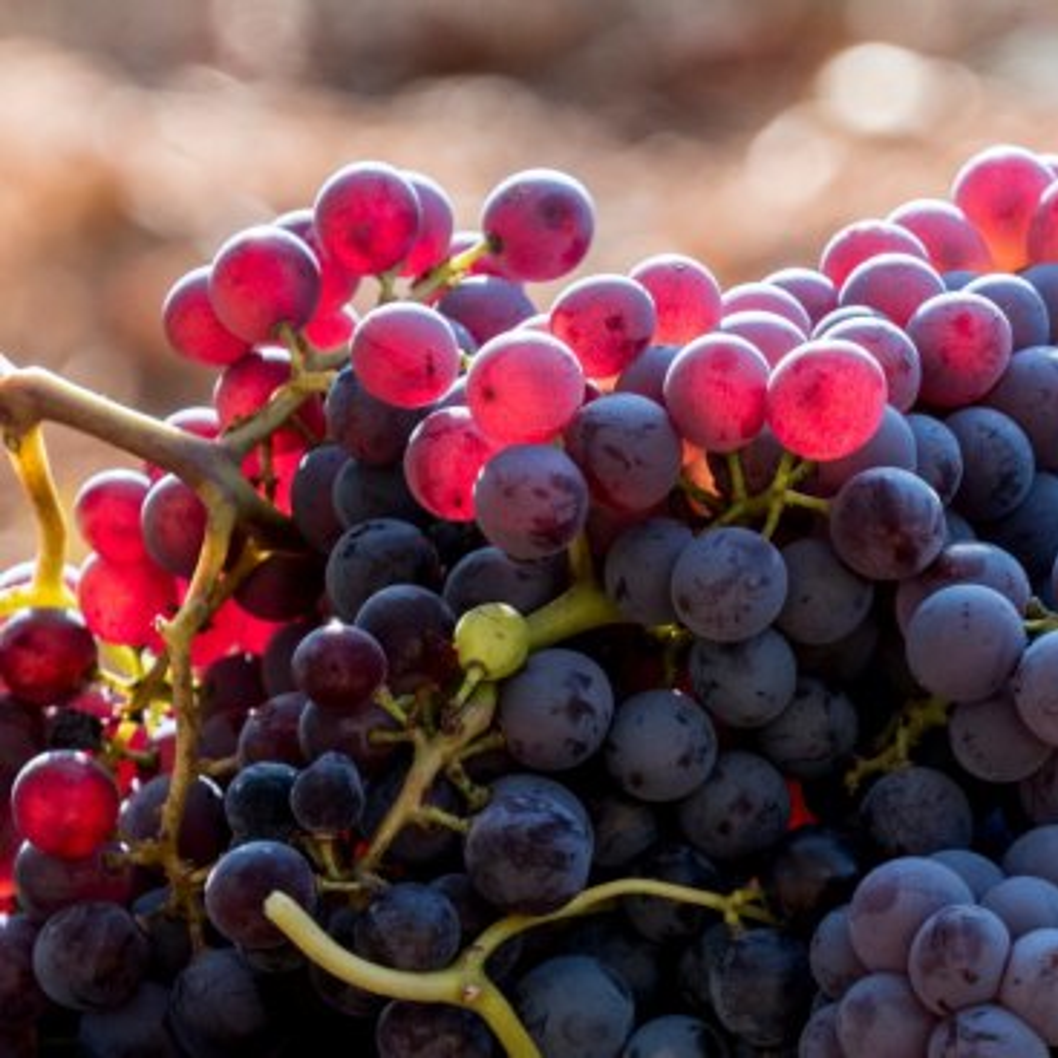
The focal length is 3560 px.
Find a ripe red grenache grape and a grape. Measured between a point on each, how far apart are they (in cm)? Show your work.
Ripe red grenache grape: at (1001, 200), depth ≈ 45.8 cm
Grape: at (529, 848), depth ≈ 38.9 cm
Offset across the image ≈ 9.5 cm
Depth offset = 45.8 - 38.9 = 6.9 cm
Total distance = √(offset across the image² + depth offset²) = √(9.5² + 6.9²) = 11.7 cm
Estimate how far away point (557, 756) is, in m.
0.397
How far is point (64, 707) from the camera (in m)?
0.436
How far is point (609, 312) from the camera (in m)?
0.412
